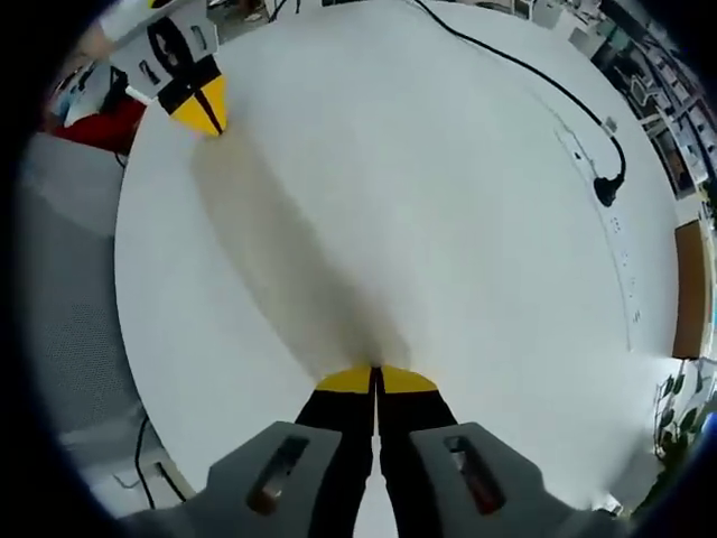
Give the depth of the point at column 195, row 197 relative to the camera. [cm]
17.4 centimetres.

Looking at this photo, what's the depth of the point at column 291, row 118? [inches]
7.4 inches.

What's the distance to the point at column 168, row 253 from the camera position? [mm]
165 millimetres.

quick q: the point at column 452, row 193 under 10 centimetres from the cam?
Nope.

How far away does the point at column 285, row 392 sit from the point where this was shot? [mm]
146 millimetres.

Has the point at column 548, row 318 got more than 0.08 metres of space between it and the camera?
Yep.

